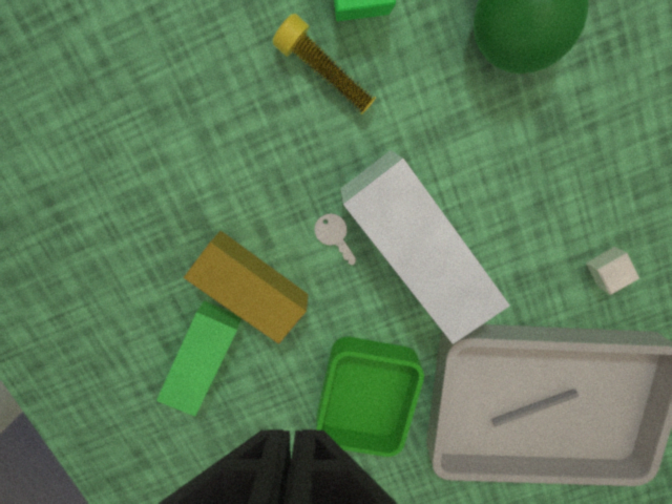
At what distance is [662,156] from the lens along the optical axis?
1.170 ft

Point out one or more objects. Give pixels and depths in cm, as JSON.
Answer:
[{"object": "tray", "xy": [370, 395], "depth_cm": 40.9}, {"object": "key", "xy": [334, 234], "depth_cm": 36.7}, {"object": "ball", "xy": [527, 32], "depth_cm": 27.2}, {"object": "block", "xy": [422, 246], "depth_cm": 30.9}, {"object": "bolt", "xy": [318, 60], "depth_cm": 31.8}]

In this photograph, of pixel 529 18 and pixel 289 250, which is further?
pixel 289 250

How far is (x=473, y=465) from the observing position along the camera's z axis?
1.363 feet

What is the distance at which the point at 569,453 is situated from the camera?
43.0cm

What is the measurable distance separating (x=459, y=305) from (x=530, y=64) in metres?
0.159

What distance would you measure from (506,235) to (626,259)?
0.090 metres

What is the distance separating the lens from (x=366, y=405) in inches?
16.23

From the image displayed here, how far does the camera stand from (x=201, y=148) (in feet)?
1.147

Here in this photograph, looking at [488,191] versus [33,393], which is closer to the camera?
[488,191]

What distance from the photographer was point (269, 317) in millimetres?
350

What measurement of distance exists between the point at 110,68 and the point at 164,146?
0.062m

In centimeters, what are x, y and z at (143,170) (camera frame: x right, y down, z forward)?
(-14.5, -6.1, 35.4)

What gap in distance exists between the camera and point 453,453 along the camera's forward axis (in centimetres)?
42.8

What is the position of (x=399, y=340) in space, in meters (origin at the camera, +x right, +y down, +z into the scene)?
(0.054, 0.075, 0.398)

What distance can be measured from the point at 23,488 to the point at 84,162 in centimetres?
142.4

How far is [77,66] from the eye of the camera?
0.332m

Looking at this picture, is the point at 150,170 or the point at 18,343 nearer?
the point at 150,170
